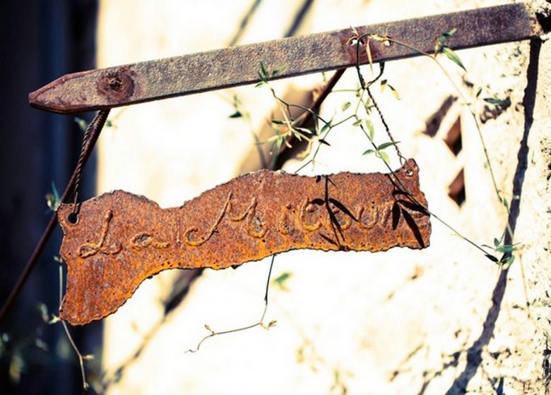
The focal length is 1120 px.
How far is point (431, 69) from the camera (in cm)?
152.3
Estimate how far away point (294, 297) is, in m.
1.671
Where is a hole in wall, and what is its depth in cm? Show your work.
Pixel: (458, 189)
Endpoints: (457, 204), (461, 168)
Span in pixels = √((461 - 457)² + (204 - 168)²) = 36 px
Physical span ≈ 4.8 cm
Depth = focal length × physical span / span in pixels = 1120 × 4.8 / 36 = 149.3 cm
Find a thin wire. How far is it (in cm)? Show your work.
Pixel: (371, 97)
Endpoints: (356, 38), (408, 171)
Span in pixels = √((408 - 356)² + (171 - 38)²) = 143 px
Physical span ≈ 15.7 cm
Depth = focal length × physical span / span in pixels = 1120 × 15.7 / 143 = 123.0 cm
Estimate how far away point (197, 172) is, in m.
1.914
